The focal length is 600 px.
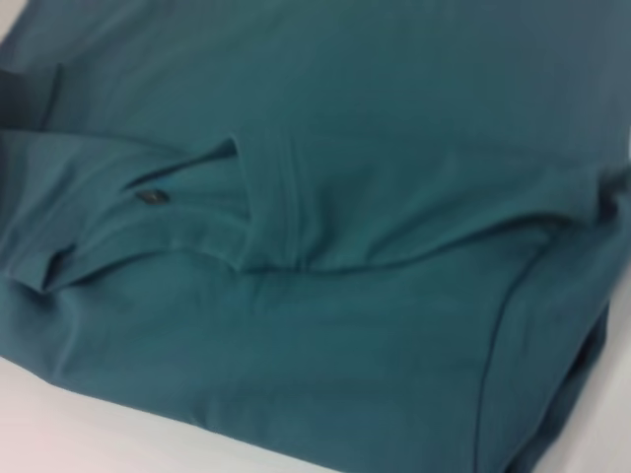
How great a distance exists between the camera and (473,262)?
0.933ft

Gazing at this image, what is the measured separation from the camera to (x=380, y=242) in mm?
308

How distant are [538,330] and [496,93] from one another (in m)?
0.134

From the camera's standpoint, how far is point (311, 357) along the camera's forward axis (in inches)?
11.57

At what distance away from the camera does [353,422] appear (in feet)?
0.896

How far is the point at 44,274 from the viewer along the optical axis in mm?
400

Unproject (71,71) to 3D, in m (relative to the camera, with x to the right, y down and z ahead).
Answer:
(-0.207, -0.139, 0.499)

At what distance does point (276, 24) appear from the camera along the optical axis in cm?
42.3

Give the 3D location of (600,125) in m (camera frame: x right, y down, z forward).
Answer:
(0.134, -0.054, 0.290)

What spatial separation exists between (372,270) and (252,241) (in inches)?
3.08

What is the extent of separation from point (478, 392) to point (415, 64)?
19.5 cm

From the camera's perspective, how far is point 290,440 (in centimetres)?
28.2

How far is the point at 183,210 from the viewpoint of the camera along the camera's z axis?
1.234 feet

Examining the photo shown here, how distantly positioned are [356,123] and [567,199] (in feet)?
0.423

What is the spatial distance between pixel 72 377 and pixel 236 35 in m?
0.257

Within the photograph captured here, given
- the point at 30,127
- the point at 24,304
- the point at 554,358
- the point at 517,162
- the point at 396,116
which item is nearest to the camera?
the point at 554,358

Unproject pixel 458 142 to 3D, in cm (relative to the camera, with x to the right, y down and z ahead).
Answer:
(7.3, -5.1, 31.7)

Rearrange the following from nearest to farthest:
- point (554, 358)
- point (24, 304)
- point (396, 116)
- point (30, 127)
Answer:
point (554, 358), point (396, 116), point (24, 304), point (30, 127)

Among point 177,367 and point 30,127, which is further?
point 30,127

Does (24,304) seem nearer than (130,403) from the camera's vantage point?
No

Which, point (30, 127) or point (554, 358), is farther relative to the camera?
point (30, 127)

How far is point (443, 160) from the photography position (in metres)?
0.316
